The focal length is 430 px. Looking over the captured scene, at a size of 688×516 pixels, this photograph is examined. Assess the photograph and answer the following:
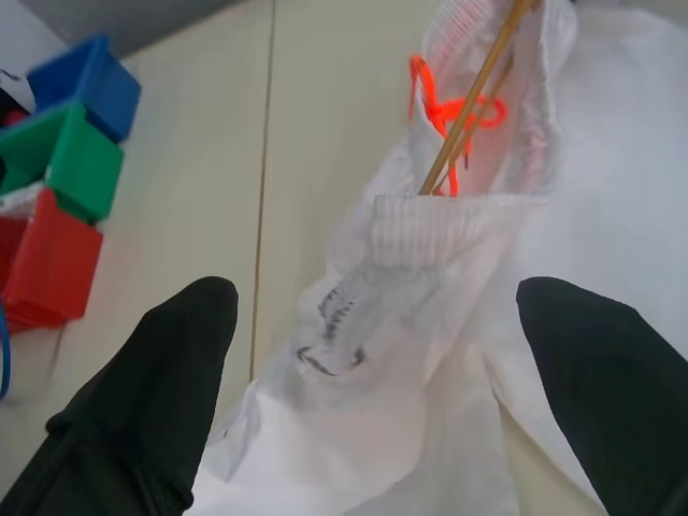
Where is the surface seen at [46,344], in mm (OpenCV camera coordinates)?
(-299, 84, 425)

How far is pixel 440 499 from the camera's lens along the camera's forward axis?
210 mm

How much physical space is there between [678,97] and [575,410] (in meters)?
0.285

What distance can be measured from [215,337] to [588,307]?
73mm

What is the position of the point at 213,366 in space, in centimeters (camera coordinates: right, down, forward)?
(-2.6, 2.1, 8.4)

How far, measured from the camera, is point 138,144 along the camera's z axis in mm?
521

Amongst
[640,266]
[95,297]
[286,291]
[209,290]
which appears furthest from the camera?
[95,297]

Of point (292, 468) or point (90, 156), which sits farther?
point (90, 156)

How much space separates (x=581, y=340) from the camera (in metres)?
0.075

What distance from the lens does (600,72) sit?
0.293 m

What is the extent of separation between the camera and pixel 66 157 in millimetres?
438

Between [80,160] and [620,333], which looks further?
[80,160]

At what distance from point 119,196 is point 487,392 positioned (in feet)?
1.484

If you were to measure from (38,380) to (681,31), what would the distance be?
0.603 meters

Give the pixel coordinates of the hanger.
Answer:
(474, 97)

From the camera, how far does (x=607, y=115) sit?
0.276 m

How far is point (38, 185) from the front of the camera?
1.364 feet

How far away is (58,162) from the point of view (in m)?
0.429
